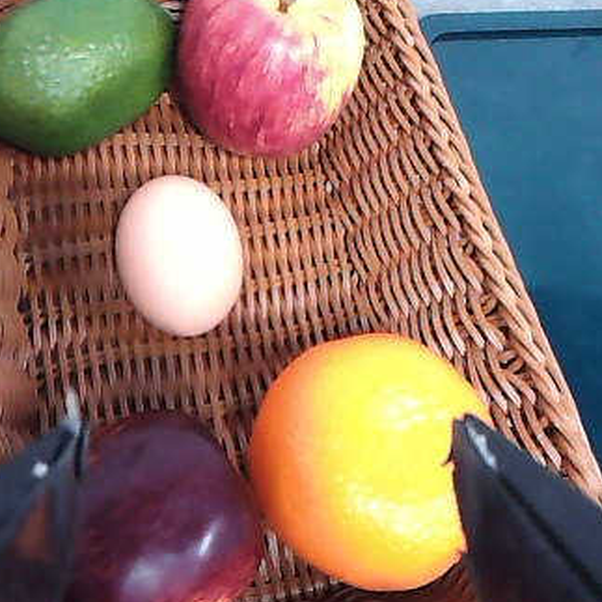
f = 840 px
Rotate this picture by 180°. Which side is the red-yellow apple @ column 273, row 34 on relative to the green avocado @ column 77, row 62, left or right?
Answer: left
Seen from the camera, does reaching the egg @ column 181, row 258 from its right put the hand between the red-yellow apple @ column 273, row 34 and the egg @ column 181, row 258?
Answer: yes
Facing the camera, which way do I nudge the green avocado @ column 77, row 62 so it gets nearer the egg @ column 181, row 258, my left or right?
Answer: left
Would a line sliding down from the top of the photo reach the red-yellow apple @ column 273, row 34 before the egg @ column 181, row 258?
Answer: yes
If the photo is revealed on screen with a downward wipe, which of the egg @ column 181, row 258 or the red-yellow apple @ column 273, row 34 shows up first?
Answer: the red-yellow apple
